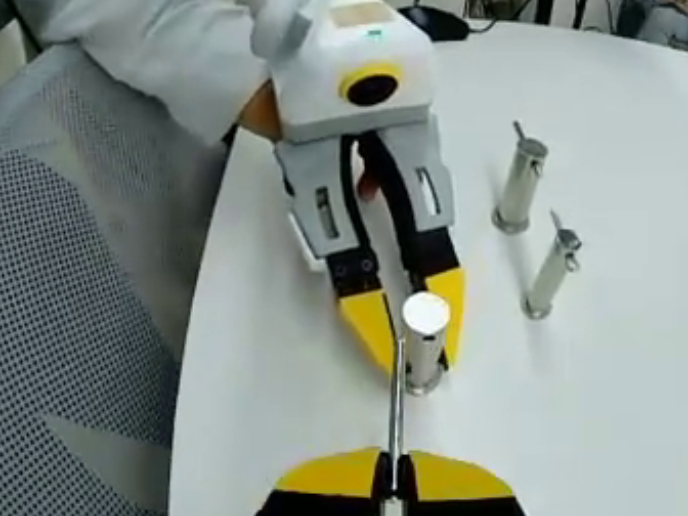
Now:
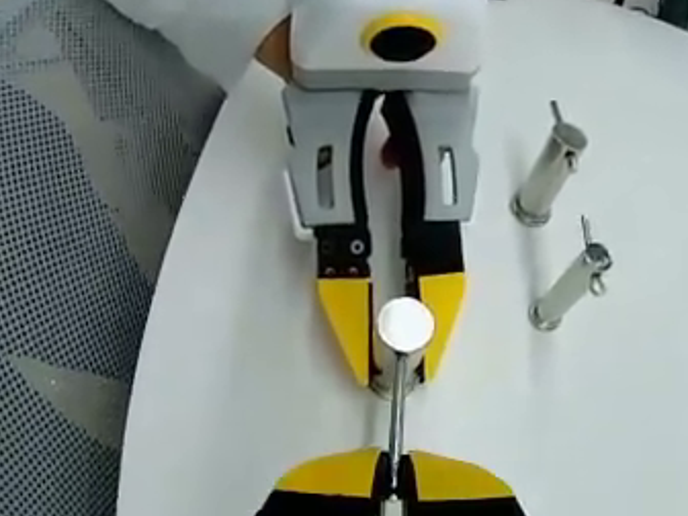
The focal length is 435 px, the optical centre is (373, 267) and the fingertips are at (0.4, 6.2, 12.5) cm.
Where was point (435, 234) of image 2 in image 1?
[428, 242]
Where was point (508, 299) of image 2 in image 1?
[503, 299]
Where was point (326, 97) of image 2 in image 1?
[314, 146]
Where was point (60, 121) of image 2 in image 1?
[79, 192]
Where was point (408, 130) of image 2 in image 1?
[385, 160]
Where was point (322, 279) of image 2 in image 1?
[342, 298]
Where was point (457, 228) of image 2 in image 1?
[446, 233]
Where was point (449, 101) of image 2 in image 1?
[414, 130]
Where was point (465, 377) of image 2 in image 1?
[474, 373]
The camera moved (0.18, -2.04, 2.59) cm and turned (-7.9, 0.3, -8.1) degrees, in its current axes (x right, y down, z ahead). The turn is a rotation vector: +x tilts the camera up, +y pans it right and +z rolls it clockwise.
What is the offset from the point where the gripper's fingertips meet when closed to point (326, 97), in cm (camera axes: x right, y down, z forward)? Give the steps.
Same point in image 1: (314, 146)
Lens distortion: too large to triangulate
Estimated depth ~ 17.0 cm
Right of the camera ~ -1.9 cm
Down from the camera ~ -7.1 cm
Offset = (right, down, depth) - fingertips = (-1.9, -7.1, 17.0) - (0.4, 6.2, 12.5) = (-2.3, -13.3, 4.5) cm
Between the fingers? no
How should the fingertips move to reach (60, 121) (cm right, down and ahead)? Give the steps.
Same point in image 1: (79, 192)
Lens distortion: too large to triangulate
Estimated depth ~ 18.8 cm
Right of the camera ~ -17.7 cm
Down from the camera ~ -8.2 cm
Offset = (right, down, depth) - fingertips = (-17.7, -8.2, 18.8) - (0.4, 6.2, 12.5) = (-18.1, -14.4, 6.3) cm
Between the fingers? no
